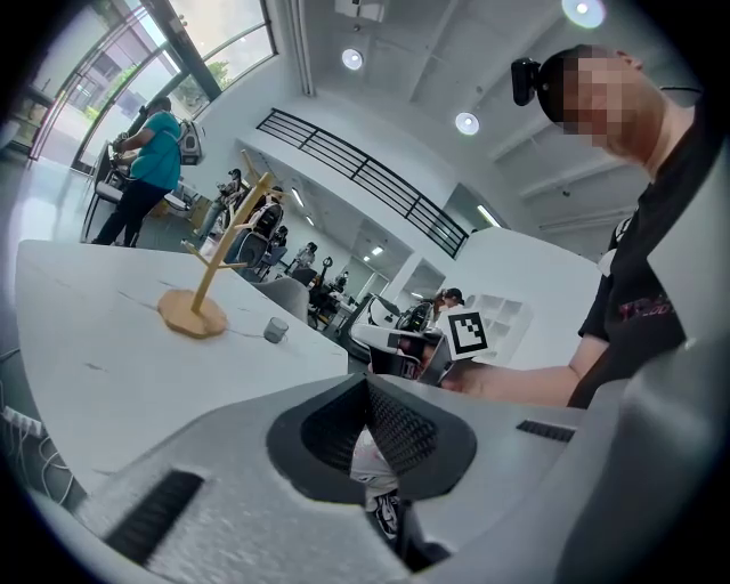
Where in the image can you see the cup? (Use "none" if it's out of view.)
<275, 332>
Out of the point at <516, 309> and the point at <300, 236>, which is closer in?
point at <516, 309>
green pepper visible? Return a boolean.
False
